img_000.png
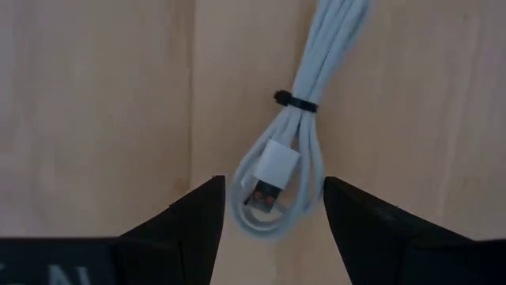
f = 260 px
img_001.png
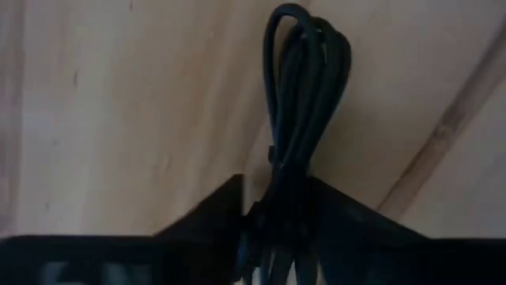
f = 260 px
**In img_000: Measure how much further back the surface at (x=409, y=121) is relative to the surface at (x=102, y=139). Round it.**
2 cm

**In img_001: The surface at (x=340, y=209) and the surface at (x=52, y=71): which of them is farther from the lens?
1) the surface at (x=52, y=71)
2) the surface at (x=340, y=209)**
1

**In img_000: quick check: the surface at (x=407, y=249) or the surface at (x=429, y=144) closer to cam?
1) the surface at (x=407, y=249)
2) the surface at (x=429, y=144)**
1

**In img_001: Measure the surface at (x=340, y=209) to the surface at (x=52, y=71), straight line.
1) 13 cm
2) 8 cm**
1

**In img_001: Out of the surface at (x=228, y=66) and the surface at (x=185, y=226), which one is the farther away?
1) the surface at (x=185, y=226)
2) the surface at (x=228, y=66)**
2

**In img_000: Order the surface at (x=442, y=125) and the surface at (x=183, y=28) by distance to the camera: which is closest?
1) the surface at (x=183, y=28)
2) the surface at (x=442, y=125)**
1

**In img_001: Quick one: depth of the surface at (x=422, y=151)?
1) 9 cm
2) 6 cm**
1

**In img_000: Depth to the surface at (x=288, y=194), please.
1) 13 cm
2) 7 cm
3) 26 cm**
1

